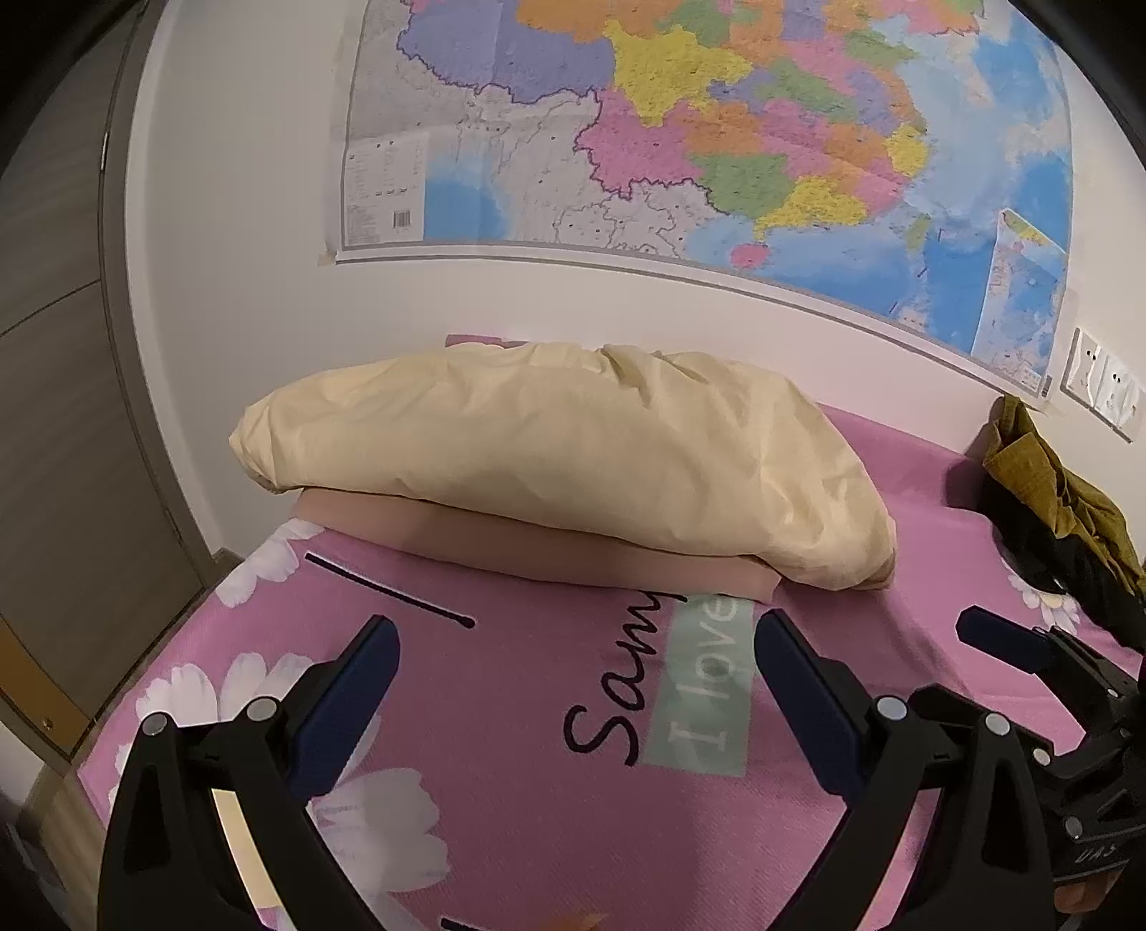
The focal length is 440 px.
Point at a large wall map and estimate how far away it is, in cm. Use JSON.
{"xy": [716, 143], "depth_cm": 28.7}
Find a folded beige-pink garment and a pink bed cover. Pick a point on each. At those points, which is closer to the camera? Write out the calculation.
Folded beige-pink garment: pixel (545, 548), depth ≈ 23.1 cm
Pink bed cover: pixel (502, 715), depth ≈ 17.4 cm
Comparison: 17.4 < 23.1
Closer to the camera: pink bed cover
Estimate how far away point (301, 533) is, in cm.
23.9
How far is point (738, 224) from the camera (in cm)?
32.9
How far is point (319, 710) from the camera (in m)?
0.063
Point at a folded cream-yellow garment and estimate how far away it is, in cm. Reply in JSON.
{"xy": [559, 457], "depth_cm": 22.5}
